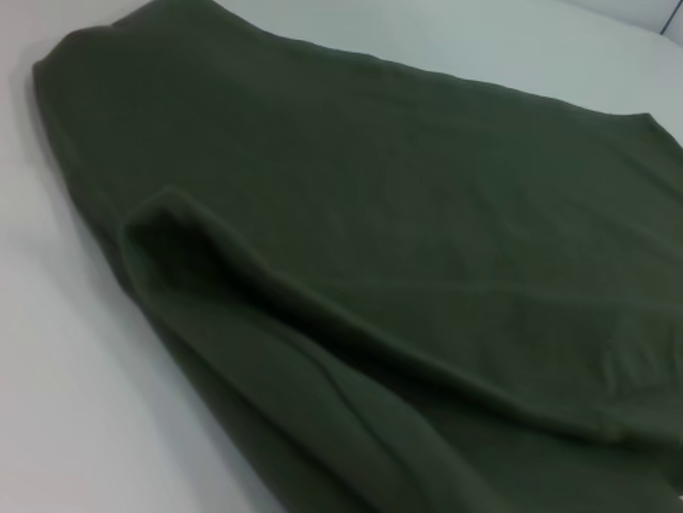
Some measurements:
- Ranking the shirt at column 473, row 229 and pixel column 213, row 29 by distance from the camera, which comes out farther?
- Pixel column 213, row 29.
- Going by depth from the camera, is pixel column 429, row 441 the nearer one relative to pixel column 643, row 83?
- Yep.
- Straight-line distance, pixel column 430, row 117 to the shirt at column 473, row 229? Measure in centimeters.
- 13.3 cm.
